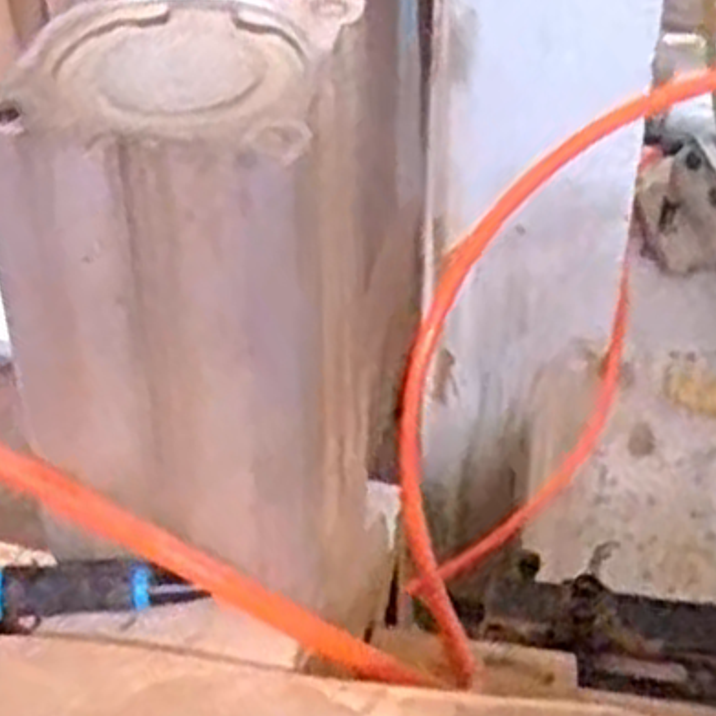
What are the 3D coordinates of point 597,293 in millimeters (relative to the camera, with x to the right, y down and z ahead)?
(153, -41, 885)

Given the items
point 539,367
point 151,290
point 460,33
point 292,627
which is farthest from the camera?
point 539,367

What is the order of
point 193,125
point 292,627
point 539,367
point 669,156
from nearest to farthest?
point 193,125, point 292,627, point 539,367, point 669,156

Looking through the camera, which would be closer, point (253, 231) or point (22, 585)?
point (253, 231)

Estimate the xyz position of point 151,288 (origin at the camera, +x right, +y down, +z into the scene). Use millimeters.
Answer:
(-41, -14, 278)

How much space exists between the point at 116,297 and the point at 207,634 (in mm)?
82

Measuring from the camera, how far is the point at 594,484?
0.831 m

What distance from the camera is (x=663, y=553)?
0.788 metres

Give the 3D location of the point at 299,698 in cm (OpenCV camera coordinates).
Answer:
(-1.2, 7.2, 29.9)

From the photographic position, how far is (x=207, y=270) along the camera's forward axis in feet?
0.885

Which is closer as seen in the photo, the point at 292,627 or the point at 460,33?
the point at 292,627

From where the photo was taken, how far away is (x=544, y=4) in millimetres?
771

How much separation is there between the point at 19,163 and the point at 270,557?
11.1 cm

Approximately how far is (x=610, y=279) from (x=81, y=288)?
63.2 centimetres

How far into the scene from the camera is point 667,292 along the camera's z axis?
97.2 cm

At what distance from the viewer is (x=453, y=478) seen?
40.00 inches

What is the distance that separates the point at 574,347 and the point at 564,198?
12.1cm

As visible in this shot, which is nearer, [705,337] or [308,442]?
[308,442]

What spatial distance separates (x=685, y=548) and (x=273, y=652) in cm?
52.0

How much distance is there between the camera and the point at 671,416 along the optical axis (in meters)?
0.881

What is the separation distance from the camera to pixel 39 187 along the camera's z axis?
26.6cm

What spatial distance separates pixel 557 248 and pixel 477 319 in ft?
0.275

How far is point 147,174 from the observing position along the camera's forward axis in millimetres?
256
